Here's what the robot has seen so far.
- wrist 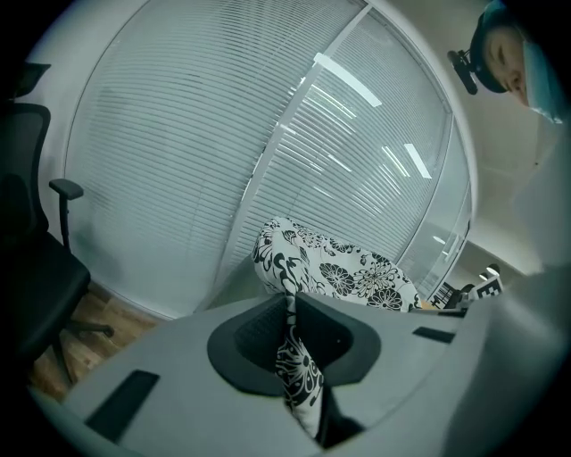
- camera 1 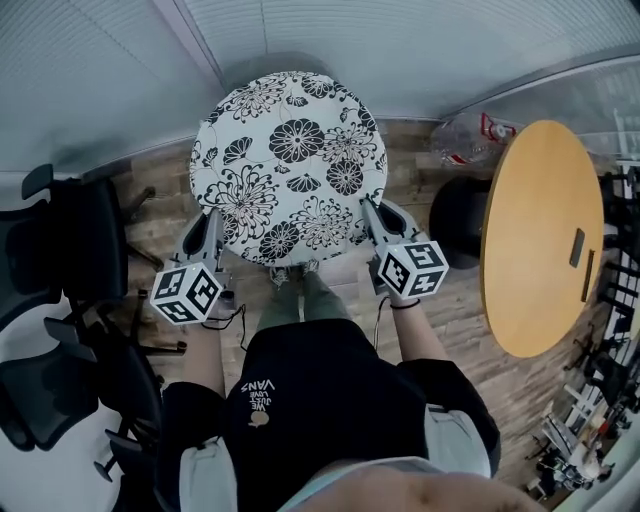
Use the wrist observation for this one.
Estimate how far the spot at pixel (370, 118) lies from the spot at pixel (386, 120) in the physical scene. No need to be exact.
Roughly 6 centimeters in a straight line.
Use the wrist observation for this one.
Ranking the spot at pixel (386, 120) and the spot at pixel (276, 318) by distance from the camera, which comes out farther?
It's the spot at pixel (386, 120).
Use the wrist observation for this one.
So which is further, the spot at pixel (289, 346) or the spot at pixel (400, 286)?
The spot at pixel (400, 286) is further away.
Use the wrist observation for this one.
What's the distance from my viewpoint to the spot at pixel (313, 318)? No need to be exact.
Maybe 8 centimeters.
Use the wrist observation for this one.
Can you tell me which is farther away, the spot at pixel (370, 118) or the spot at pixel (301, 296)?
It would be the spot at pixel (370, 118).
